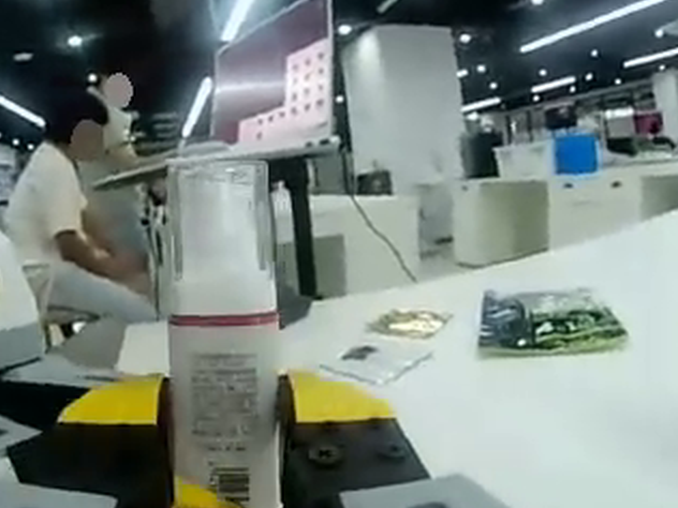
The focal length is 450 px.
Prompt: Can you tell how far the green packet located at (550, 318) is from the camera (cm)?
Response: 35.5

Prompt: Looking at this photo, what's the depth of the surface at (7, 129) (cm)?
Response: 418.9

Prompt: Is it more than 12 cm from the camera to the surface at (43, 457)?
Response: No.

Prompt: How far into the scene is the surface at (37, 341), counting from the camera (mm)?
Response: 169

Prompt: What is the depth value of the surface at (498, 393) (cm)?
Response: 26.6

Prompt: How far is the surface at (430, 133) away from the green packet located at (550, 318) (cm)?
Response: 464.4

